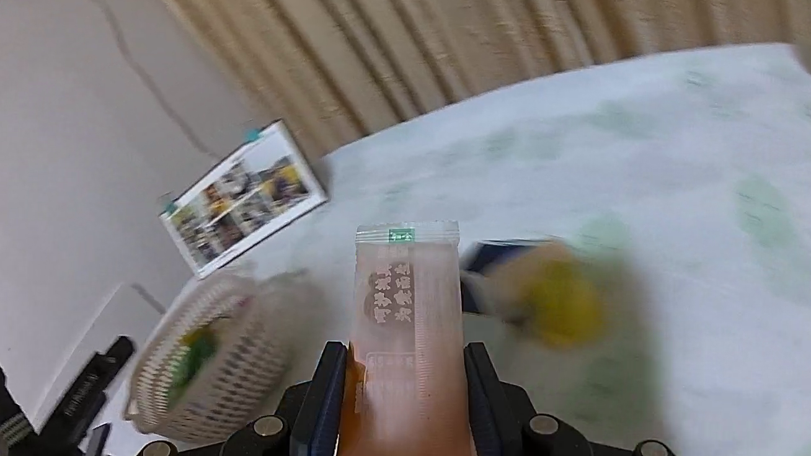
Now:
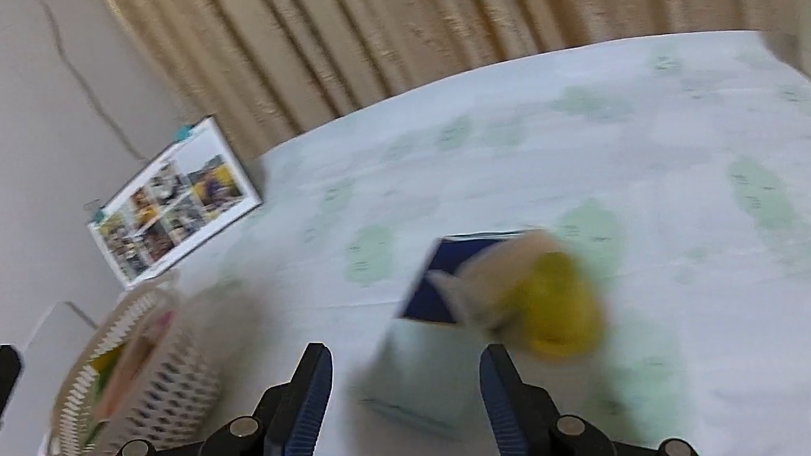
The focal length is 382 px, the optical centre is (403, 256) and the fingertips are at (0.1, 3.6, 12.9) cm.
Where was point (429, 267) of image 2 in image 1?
[467, 268]
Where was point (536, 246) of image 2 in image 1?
[550, 255]
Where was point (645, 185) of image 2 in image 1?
[660, 200]
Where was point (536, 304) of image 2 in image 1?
[547, 303]
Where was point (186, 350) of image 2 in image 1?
[258, 331]
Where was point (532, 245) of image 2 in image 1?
[548, 254]
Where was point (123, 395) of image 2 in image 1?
[201, 368]
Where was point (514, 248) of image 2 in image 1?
[532, 255]
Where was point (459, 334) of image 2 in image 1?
[484, 325]
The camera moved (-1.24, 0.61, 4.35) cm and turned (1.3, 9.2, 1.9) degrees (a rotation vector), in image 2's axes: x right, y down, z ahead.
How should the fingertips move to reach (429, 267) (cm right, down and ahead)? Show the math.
Same point in image 1: (467, 268)
Lens distortion: small
Corrected for the turn = (467, 268) rotated by (-1.3, -9.2, -1.9) degrees = (406, 275)
Parallax in x = 406 − 429 = -23 px
Pixels from centre = 406 − 403 = 3 px
Depth = (focal length × move right − pixels from centre × move ahead) / parallax = (382 × (-1.24) − 3 × 4.35) / (-23) = (-473.68 − 13.05) / (-23) = -486.73 / (-23) = 21.2 cm
Right of the camera = (x − centre x) × depth / focal length = (429 − 403) × 21.2 / 382 = 1.4 cm
Down from the camera = (y − centre y) × depth / focal length = (267 − 256) × 21.2 / 382 = 0.6 cm
Offset = (right, down, depth) − fingertips = (1.4, 0.6, 21.2) − (0.1, 3.6, 12.9) = (1.3, -3.0, 8.3) cm
Between the fingers? no
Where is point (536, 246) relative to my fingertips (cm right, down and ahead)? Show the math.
Same point in image 1: (550, 255)
Lens distortion: too large to triangulate
Depth by eye ≈ 17.0 cm
Right of the camera ≈ 6.2 cm
Down from the camera ≈ -0.5 cm
Offset = (right, down, depth) − fingertips = (6.2, -0.5, 17.0) − (0.1, 3.6, 12.9) = (6.1, -4.1, 4.1) cm
Between the fingers? no
